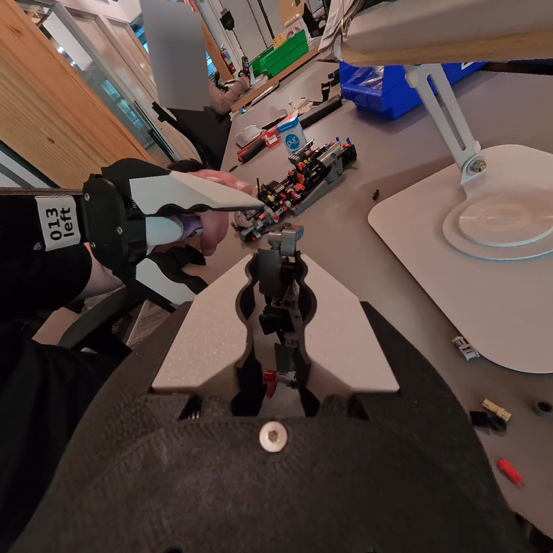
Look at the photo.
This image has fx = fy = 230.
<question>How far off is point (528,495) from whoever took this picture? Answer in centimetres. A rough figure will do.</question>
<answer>12 centimetres</answer>
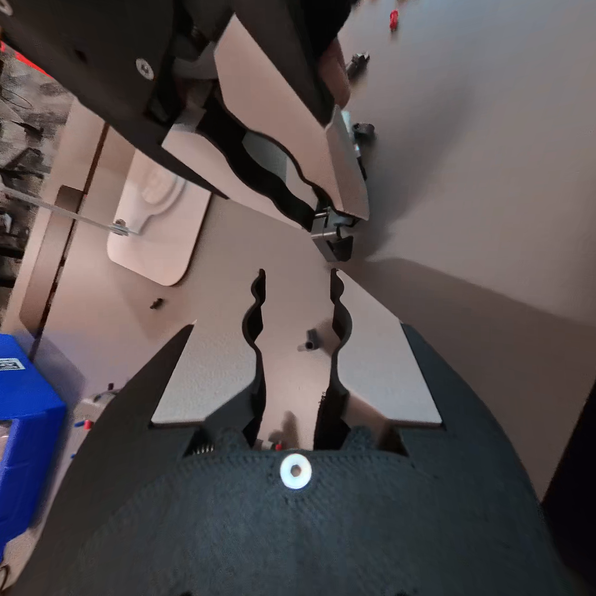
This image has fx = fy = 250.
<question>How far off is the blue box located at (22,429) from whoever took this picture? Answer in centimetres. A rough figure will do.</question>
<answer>29 centimetres</answer>
